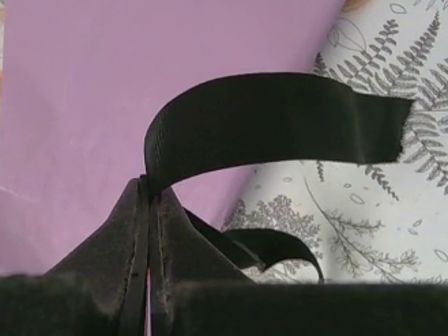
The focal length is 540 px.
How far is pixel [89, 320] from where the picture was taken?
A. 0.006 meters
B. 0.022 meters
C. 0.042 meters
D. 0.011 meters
C
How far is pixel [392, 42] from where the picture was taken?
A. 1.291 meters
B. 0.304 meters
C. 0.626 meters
B
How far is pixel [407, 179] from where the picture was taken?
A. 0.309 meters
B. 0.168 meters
A
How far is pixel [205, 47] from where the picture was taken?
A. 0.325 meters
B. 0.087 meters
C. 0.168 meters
A
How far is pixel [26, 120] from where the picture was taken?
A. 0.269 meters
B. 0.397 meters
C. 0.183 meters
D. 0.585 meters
B
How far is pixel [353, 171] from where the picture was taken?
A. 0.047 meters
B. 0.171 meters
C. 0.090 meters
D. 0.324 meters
D
